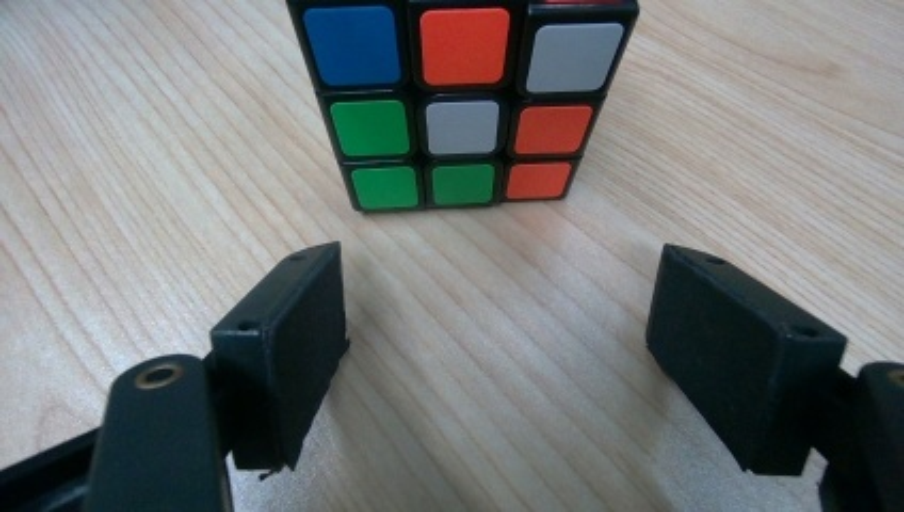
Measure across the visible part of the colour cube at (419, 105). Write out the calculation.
Physical size ≈ 5.0 cm
Edge pixels: (320, 105), (602, 105)
Size in the image = 602 − 320 = 282 px
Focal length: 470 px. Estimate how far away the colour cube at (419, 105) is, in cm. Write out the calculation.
Depth = focal length × physical size / size in the image = 470 × 5.0 / 282 = 8.3 cm
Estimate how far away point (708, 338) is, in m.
0.074
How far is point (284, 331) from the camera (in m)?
0.062
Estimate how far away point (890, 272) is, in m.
0.111
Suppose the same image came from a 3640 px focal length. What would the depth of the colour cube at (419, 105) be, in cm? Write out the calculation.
Depth = focal length × physical size / size in the image = 3640 × 5.0 / 282 = 64.5 cm
